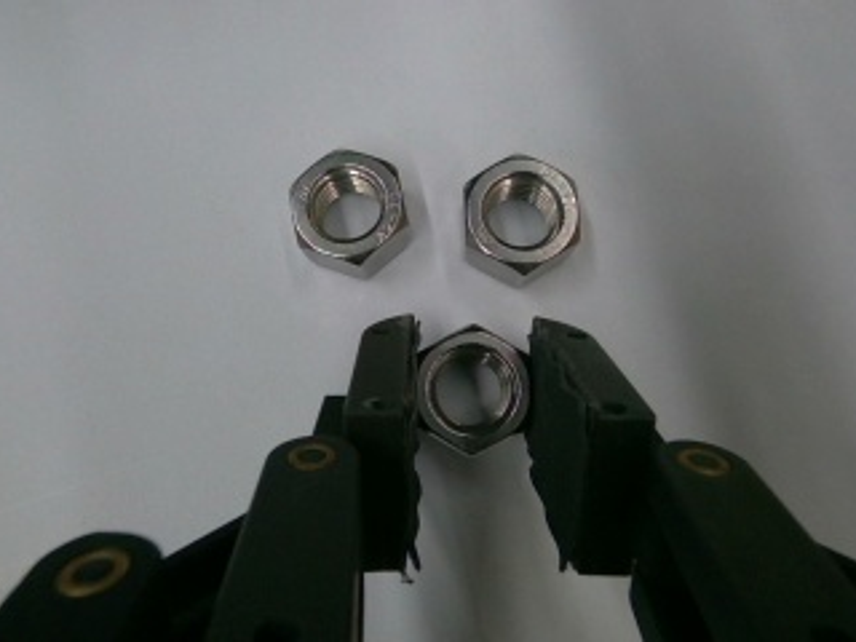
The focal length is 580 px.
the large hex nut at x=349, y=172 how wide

2.0cm

